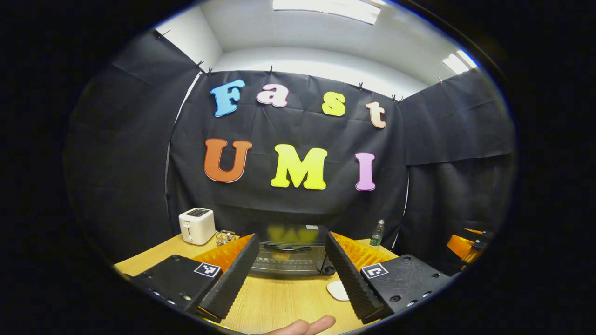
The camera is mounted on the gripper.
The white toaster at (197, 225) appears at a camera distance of 45.9 centimetres.
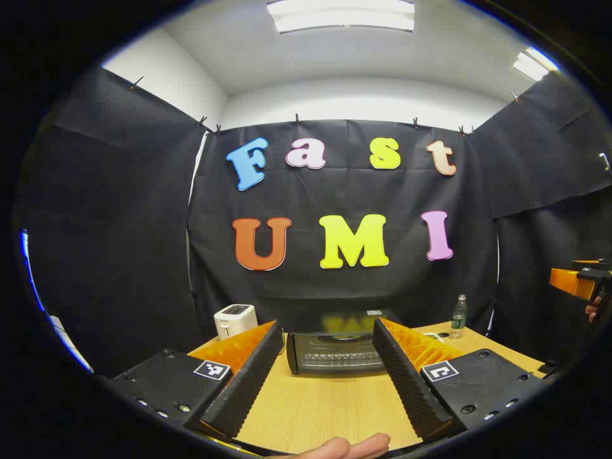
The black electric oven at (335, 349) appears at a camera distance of 42.9 centimetres.
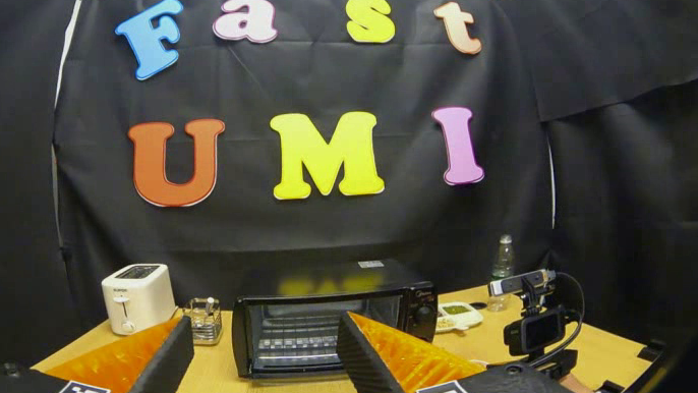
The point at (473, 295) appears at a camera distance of 80.1 centimetres.
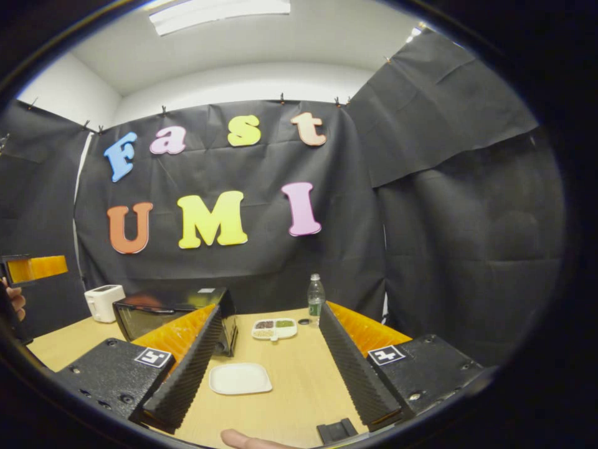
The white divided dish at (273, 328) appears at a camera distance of 63.0 centimetres.
